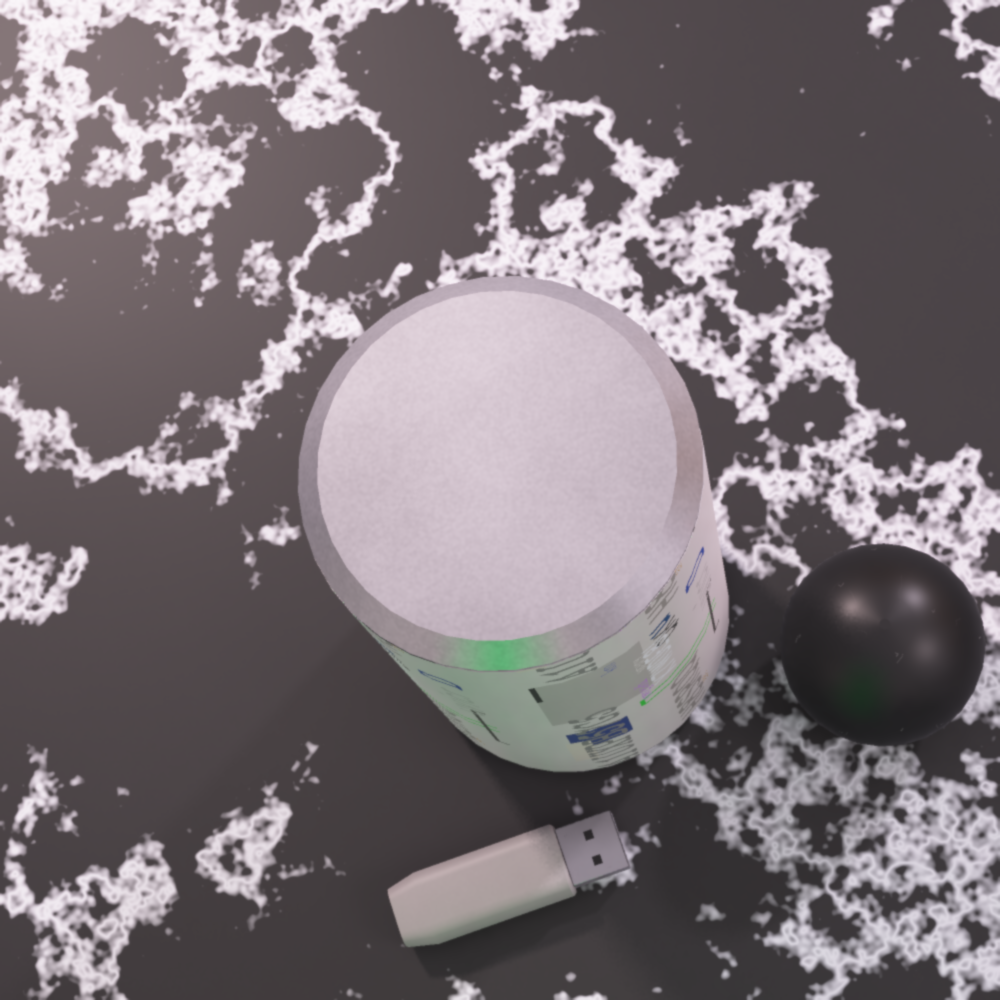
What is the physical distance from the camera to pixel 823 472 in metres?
0.498

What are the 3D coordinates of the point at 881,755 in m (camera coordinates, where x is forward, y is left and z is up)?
(0.482, -0.077, -0.052)

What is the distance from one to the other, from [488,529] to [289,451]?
144 millimetres

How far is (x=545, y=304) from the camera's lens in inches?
15.17

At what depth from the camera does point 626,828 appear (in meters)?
0.484

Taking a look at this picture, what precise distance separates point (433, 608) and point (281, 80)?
0.200m

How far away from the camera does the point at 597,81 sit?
52.6cm

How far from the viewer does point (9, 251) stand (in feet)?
1.753

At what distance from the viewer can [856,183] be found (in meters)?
0.513

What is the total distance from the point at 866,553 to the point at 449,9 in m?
0.164

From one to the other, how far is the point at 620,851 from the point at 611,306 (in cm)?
13.5

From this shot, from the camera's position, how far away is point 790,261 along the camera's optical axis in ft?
1.674

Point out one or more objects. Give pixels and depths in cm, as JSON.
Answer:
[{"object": "ball", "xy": [882, 644], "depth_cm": 44.7}]

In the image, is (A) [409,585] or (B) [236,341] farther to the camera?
(B) [236,341]

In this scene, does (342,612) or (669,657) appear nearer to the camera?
(669,657)

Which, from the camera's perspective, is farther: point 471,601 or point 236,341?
point 236,341

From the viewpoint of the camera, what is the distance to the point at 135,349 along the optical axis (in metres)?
0.524

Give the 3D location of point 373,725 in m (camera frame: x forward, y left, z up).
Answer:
(0.496, 0.026, -0.047)
